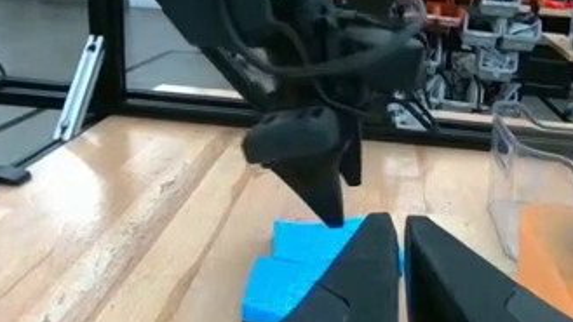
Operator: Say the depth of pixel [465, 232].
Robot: 52.8 cm.
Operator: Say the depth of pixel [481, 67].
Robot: 206.9 cm.
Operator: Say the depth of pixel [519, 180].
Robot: 46.7 cm.
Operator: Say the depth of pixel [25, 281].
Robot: 41.9 cm.
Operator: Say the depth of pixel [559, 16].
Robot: 235.4 cm.
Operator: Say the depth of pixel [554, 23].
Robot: 237.2 cm.
